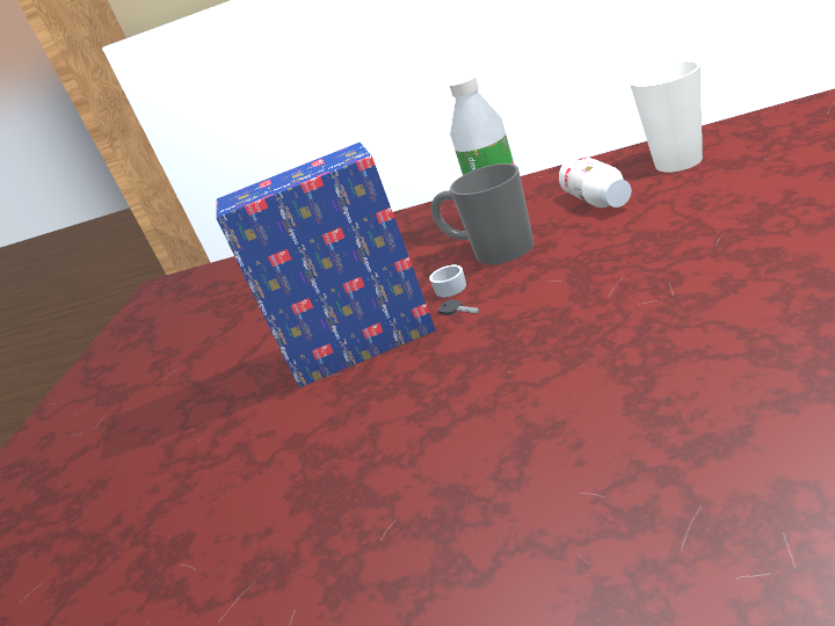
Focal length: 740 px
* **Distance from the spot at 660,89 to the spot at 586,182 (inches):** 4.9
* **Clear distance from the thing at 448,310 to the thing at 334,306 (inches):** 0.5
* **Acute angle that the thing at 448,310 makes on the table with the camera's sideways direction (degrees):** 41
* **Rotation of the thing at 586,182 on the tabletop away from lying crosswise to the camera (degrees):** 73
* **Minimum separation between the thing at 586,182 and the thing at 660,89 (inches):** 2.3
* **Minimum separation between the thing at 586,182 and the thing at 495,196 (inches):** 2.8
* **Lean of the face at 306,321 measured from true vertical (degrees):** 0
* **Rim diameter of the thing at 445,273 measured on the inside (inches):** 1.2
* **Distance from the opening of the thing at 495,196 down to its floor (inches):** 3.2
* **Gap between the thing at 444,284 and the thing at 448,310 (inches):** 0.5
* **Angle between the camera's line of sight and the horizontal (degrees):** 27
